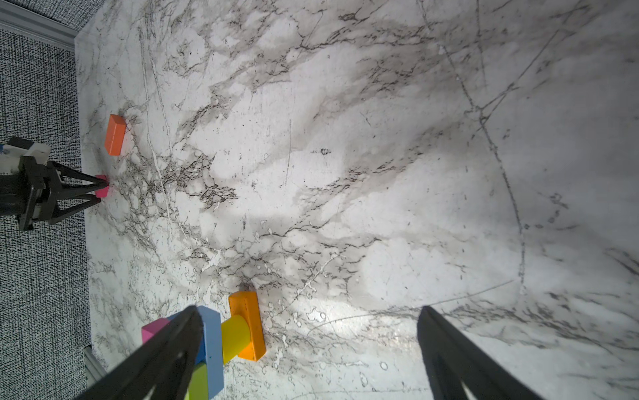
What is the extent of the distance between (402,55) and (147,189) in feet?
1.250

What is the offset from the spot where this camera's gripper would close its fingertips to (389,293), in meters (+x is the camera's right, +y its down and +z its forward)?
(0.056, 0.016, 0.063)

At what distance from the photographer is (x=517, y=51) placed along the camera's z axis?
11.6 centimetres

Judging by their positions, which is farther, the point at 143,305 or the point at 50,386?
the point at 50,386

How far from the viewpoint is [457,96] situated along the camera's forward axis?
0.131 m

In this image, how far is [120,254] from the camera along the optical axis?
420 millimetres

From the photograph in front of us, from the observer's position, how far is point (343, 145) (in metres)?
0.170

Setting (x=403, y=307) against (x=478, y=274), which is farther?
(x=403, y=307)

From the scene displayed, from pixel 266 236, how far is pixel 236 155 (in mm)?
85

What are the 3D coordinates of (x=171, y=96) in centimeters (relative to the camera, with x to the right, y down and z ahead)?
(-18.6, -12.0, 29.9)

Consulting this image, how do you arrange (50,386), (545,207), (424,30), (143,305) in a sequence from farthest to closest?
(50,386), (143,305), (424,30), (545,207)

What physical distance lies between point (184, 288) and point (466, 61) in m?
0.368

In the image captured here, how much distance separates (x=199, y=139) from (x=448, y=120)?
10.07 inches

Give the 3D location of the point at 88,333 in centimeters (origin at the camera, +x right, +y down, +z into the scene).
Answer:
(-59.0, 35.1, 59.2)

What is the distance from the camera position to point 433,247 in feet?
0.463

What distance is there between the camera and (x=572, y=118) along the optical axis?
0.107m

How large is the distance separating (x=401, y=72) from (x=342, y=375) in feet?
0.711

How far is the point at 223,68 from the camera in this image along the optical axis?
24.1 cm

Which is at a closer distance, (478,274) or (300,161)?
(478,274)

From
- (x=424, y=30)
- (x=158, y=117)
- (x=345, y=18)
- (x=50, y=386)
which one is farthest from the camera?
(x=50, y=386)

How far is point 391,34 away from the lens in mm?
149

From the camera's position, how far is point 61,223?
54.8 centimetres

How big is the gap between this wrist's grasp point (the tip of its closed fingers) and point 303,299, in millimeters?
110

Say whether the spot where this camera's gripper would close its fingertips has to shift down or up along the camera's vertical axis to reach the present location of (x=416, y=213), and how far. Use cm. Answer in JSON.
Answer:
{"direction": "up", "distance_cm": 3.8}

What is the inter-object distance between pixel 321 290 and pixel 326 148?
0.110m

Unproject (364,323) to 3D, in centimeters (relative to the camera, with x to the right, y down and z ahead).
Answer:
(4.1, 9.2, 16.7)

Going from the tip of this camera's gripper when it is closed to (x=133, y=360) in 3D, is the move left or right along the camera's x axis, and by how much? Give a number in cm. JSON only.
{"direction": "left", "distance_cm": 5.1}
